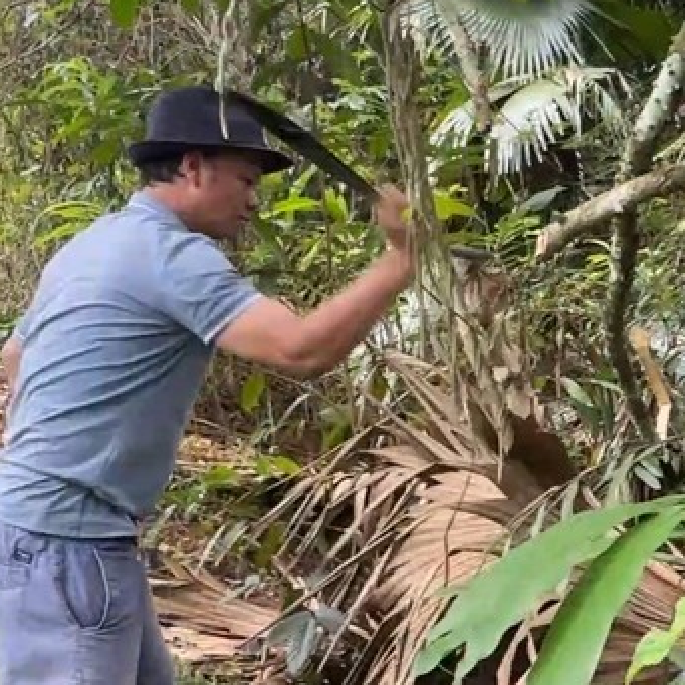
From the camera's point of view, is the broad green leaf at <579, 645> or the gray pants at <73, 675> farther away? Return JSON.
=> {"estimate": "gray pants"}
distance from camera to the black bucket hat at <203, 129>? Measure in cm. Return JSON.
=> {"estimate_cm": 302.3}
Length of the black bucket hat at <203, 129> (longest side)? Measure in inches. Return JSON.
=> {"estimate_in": 11.5}
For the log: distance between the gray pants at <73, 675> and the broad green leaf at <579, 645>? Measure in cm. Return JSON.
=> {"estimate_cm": 160.3}
